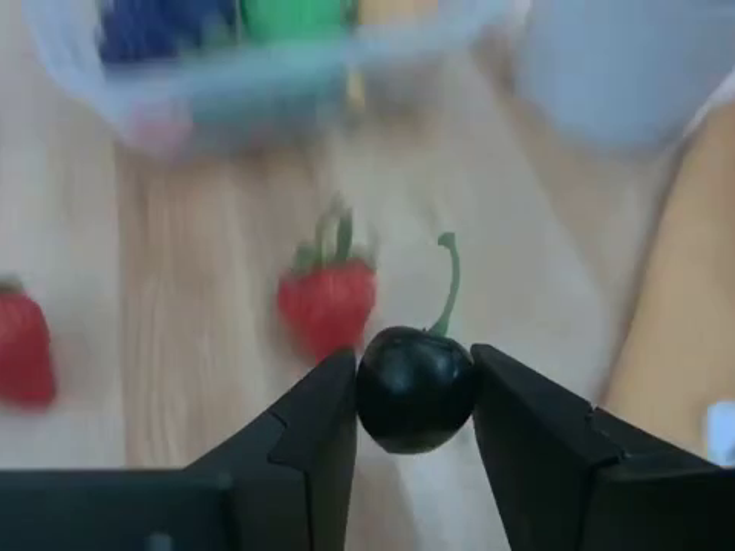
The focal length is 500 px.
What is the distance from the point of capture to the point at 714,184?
8.37 inches

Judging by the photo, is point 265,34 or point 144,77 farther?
point 265,34

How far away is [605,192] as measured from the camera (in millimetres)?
222

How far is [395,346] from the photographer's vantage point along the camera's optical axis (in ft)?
0.327

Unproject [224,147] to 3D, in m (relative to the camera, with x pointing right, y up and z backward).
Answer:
(-0.060, 0.054, -0.209)

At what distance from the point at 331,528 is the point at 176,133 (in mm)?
160

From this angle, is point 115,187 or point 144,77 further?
point 115,187

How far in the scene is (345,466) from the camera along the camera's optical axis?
8.4 cm

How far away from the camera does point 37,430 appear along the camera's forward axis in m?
0.147

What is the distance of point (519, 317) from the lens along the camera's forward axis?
0.185 m

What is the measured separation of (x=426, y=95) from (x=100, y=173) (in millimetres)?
149

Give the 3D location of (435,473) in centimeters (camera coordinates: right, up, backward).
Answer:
(2.1, -6.1, -15.4)

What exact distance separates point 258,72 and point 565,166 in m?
0.143

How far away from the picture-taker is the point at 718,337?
0.180m

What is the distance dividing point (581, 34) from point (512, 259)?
0.097 metres

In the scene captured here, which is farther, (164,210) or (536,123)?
(536,123)

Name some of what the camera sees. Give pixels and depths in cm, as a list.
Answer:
- strawberry [328, 302]: 15.1 cm
- glossy black cherry [414, 387]: 9.5 cm

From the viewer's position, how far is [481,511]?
0.491 feet
